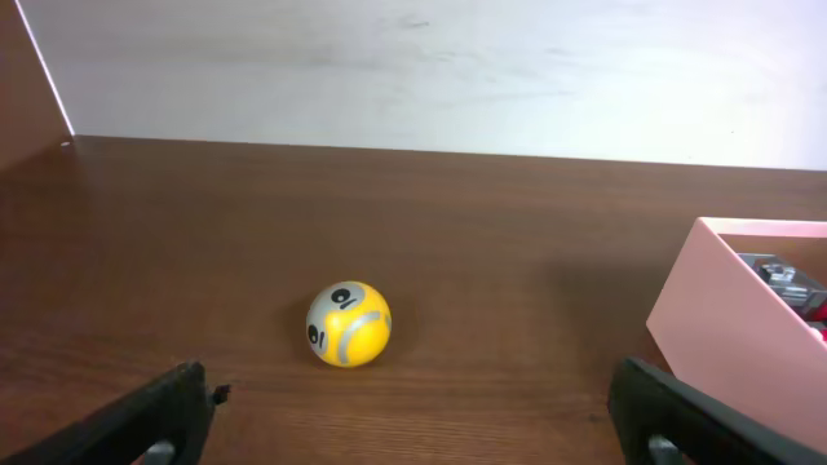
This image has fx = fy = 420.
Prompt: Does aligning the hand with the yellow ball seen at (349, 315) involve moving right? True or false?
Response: false

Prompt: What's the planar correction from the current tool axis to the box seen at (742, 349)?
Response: 18.6 cm right, then 9.0 cm down

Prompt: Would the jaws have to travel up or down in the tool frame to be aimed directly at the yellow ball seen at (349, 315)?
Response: down

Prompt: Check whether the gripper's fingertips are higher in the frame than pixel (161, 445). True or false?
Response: true

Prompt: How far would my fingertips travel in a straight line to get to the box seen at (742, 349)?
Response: 23.5 cm

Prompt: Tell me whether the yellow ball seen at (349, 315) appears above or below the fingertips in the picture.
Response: above

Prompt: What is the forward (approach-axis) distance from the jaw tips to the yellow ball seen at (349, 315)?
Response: 15.2 cm

